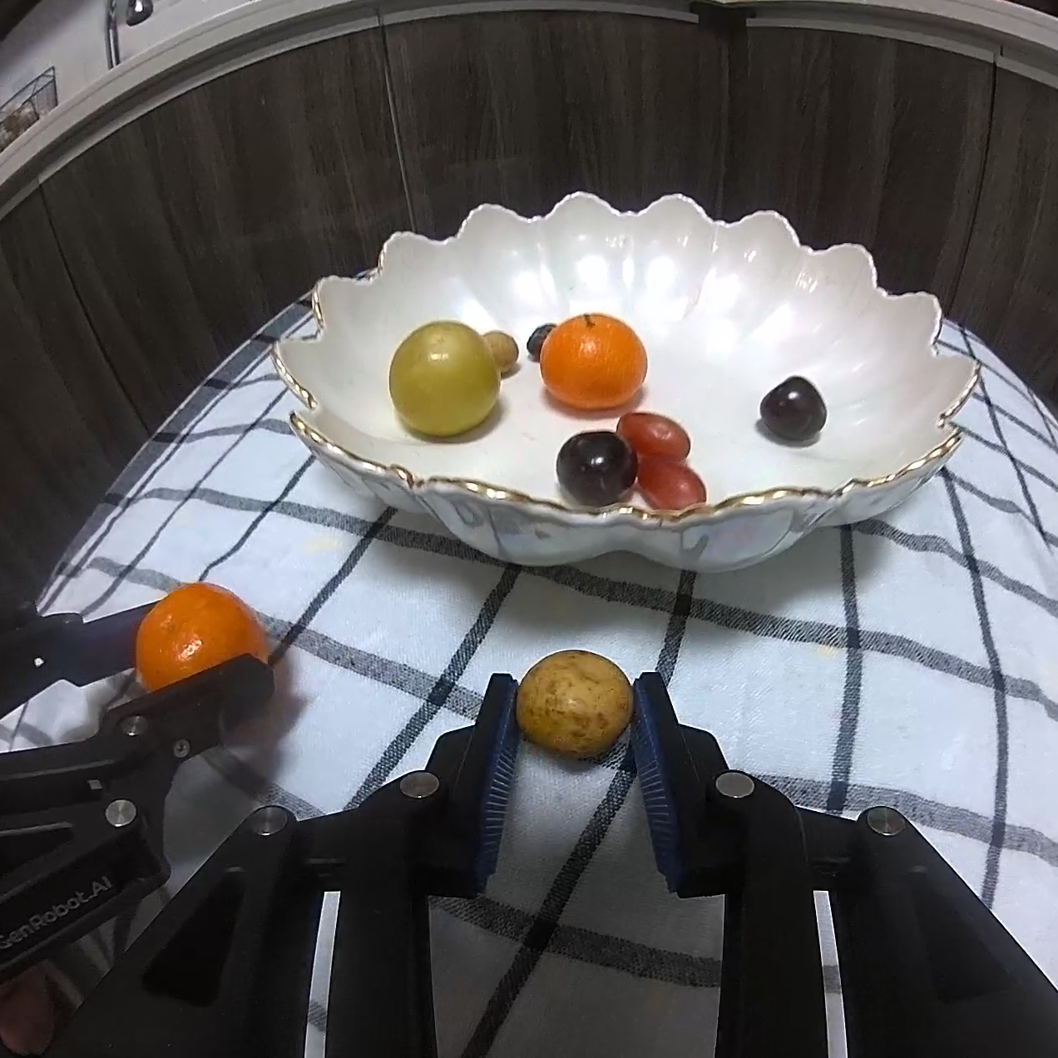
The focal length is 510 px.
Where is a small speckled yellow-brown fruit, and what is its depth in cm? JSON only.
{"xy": [574, 703], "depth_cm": 10.5}
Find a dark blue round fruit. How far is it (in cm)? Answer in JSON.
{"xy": [597, 467], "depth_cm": 17.1}
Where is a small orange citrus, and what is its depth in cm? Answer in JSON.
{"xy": [592, 358], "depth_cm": 19.8}
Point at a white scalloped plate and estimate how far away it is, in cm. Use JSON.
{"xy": [735, 308], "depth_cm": 26.2}
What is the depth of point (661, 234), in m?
0.272
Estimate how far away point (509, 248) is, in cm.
26.8
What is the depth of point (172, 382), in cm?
44.2
